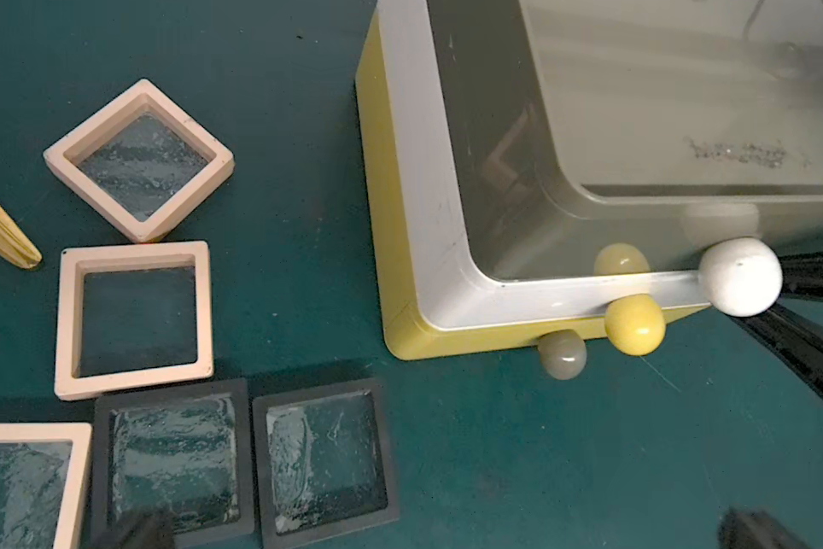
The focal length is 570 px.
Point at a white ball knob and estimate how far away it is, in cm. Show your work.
Position in the image: (738, 271)
Edge pixels: (708, 295), (776, 257)
Apparent span = √((776 − 708)² + (295 − 257)²) = 78 px
Actual span ≈ 2.7 cm
Depth = focal length × actual span ÷ apparent span = 570 × 2.7 ÷ 78 = 19.7 cm
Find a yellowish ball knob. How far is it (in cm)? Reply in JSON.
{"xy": [636, 325], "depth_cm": 26.1}
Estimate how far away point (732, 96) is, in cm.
20.5
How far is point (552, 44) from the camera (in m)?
0.185
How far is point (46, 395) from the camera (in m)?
0.279
